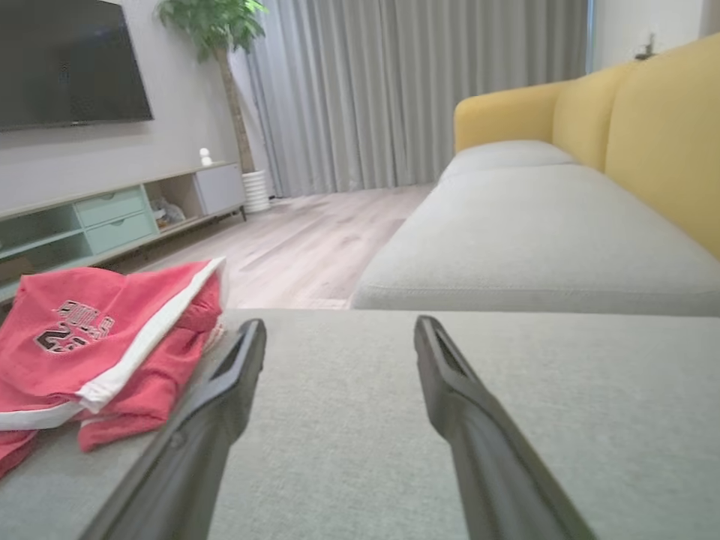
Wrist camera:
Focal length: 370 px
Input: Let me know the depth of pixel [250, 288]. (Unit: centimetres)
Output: 161.3 centimetres.
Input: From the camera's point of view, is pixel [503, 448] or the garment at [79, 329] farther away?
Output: The garment at [79, 329].
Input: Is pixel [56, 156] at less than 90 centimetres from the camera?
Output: No.
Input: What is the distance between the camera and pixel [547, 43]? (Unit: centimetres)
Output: 296.5 centimetres.
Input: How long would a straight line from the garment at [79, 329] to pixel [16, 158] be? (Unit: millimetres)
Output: 2211 millimetres.
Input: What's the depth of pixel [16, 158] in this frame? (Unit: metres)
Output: 1.798 metres.
